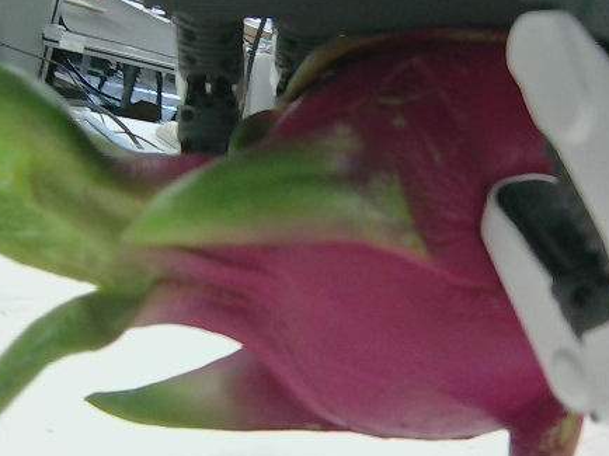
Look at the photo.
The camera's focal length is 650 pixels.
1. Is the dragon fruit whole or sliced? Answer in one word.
Whole
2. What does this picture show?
It shows a close-up of a pink dragon fruit with green scales next to the parts of a gripper, over a white surface.
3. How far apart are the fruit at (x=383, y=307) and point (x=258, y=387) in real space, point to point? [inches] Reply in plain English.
Looks like 1.6 inches.
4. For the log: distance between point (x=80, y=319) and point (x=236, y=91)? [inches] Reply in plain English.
My estimate is 2.5 inches.
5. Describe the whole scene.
A pink dragon fruit with green-tipped scales fills most of the view, above a bright white surface. White and dark gripper parts are visible at the right, with more dark parts along the top. A cluttered background with cables shows in the upper left.
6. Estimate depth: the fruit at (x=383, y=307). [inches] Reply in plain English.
The depth is 4.7 inches.
